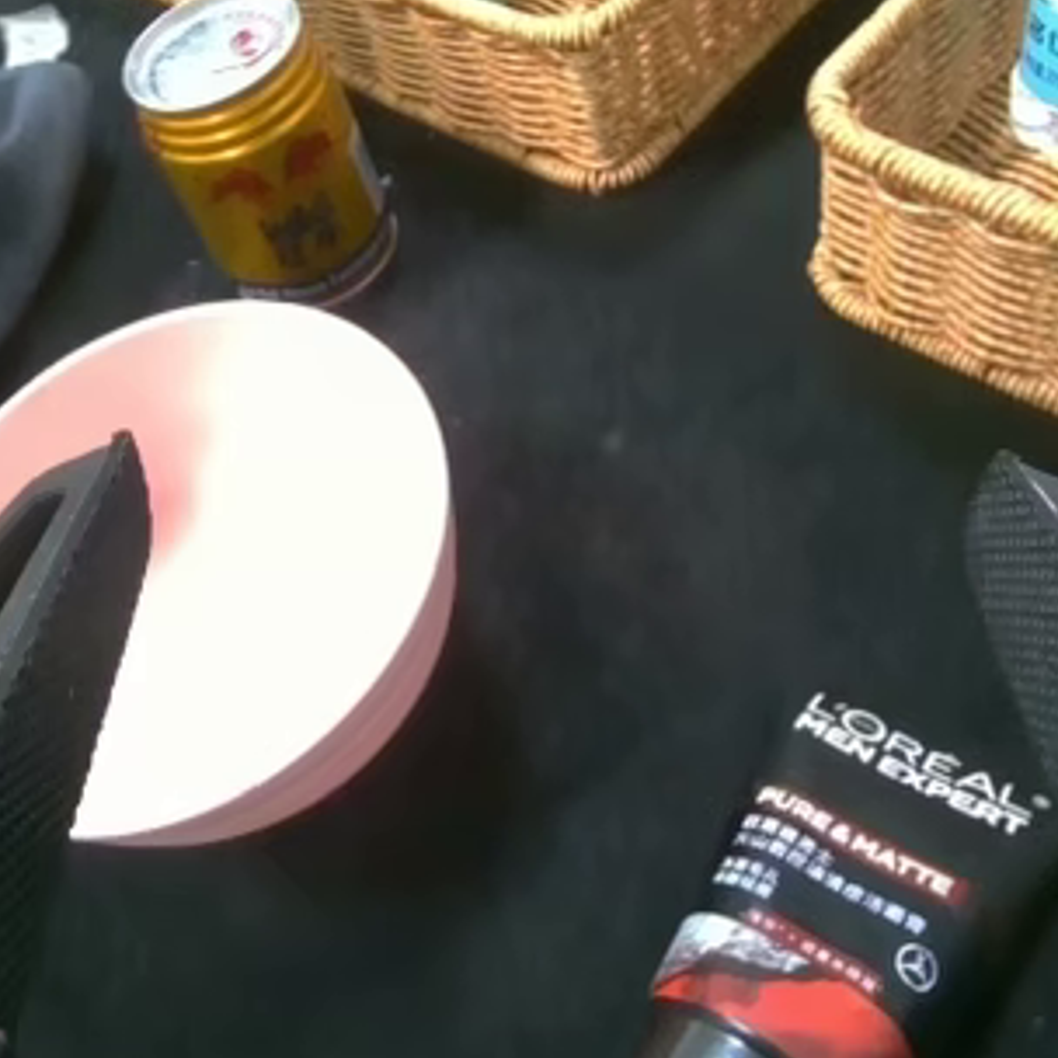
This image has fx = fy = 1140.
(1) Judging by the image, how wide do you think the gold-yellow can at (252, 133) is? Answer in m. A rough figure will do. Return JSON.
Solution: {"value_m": 0.06}
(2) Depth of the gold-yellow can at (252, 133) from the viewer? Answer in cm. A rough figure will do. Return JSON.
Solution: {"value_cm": 35}
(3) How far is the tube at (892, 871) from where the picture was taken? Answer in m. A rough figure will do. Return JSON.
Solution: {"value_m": 0.24}
